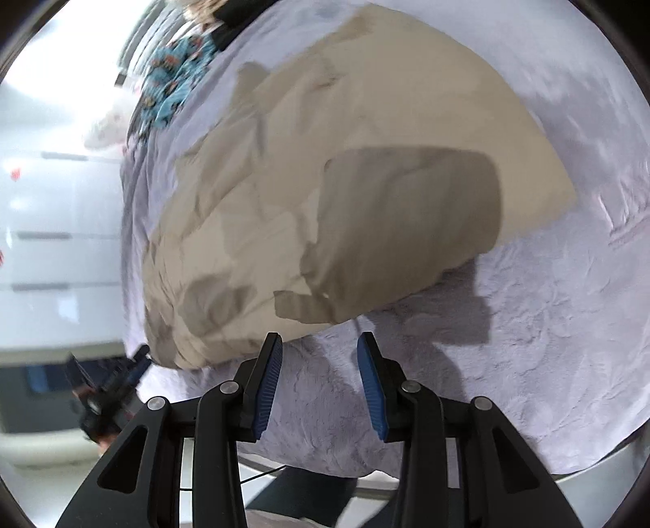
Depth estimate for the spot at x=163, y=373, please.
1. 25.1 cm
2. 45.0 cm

2

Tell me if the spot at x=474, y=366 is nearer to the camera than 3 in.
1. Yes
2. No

2

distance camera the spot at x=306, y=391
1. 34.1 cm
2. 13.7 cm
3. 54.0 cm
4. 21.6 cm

4

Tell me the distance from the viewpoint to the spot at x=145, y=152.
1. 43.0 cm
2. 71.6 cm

2

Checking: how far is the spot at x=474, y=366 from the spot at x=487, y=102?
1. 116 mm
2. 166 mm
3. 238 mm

2

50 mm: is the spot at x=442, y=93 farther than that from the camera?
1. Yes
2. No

1

